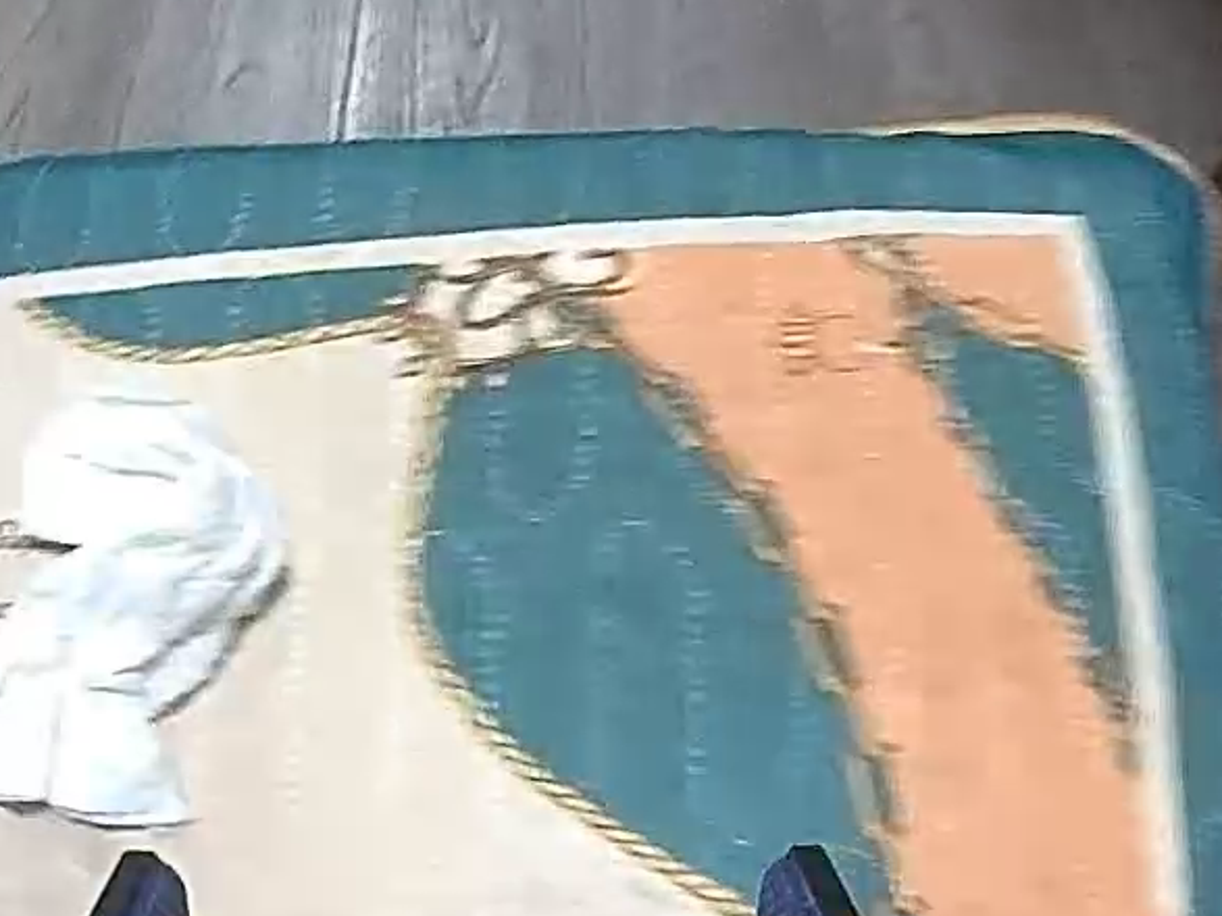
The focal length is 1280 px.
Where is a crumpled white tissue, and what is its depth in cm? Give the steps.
Position in the image: (134, 640)
Opposite edges: (58, 816), (194, 405)
Span in pixels = sqrt((194 - 58)**2 + (816 - 405)**2) = 433 px
Actual span ~ 8.7 cm
Distance from the camera = focal length * actual span / span in pixels = 1280 * 8.7 / 433 = 25.7 cm
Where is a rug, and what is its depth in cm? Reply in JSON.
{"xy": [698, 504], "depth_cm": 24.7}
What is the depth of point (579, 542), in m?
0.25
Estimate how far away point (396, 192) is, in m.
0.28
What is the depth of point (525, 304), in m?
0.27
